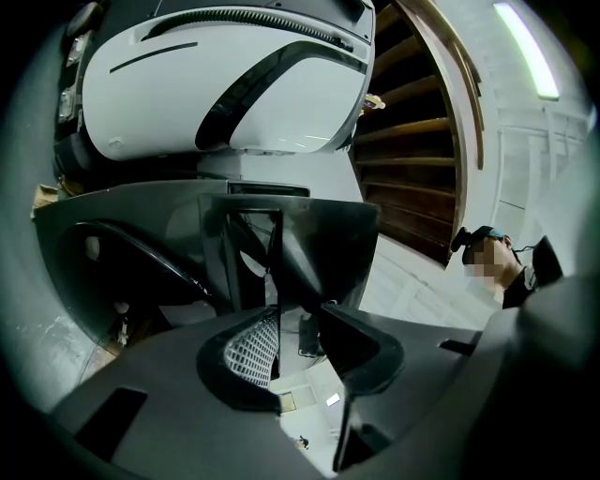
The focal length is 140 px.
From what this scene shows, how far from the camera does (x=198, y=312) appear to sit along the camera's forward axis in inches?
6.17

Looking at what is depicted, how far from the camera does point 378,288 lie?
2.061 metres

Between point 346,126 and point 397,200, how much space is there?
4.726 ft

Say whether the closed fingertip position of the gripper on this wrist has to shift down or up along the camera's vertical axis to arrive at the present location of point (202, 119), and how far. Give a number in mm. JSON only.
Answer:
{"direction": "up", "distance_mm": 332}

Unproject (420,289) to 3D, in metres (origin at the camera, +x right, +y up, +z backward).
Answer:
(1.411, -0.614, -1.304)

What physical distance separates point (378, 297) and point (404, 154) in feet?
6.777

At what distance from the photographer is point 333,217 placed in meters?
0.107

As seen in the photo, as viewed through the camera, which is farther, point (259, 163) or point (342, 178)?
point (342, 178)

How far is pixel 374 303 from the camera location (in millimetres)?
2101

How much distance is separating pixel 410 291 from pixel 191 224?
2109mm

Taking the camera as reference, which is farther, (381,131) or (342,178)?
(342,178)

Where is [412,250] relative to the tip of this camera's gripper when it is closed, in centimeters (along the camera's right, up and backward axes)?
(134.6, -11.4, -131.8)

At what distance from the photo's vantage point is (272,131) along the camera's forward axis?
34.0 cm

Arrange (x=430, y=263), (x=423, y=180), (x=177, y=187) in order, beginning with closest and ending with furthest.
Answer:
(x=177, y=187), (x=423, y=180), (x=430, y=263)

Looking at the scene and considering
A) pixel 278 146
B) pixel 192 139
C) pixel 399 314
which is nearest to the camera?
pixel 192 139

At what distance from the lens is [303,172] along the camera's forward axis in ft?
4.974

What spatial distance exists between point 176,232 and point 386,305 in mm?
2505

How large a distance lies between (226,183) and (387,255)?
79.12 inches

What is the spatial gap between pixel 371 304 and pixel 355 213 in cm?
265.6

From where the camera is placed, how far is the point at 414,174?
3.389 feet

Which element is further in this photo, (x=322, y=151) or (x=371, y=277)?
(x=371, y=277)

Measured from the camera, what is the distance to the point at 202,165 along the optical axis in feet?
4.012

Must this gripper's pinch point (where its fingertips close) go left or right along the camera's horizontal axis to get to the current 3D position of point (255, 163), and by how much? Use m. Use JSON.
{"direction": "left", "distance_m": 0.460}

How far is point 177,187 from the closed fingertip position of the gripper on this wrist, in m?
0.228

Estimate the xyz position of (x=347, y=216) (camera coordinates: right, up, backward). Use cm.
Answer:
(3.8, 1.7, -10.9)

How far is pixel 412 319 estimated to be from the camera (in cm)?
140.5

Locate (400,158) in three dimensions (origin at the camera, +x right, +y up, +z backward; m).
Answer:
(0.905, 0.700, -1.016)
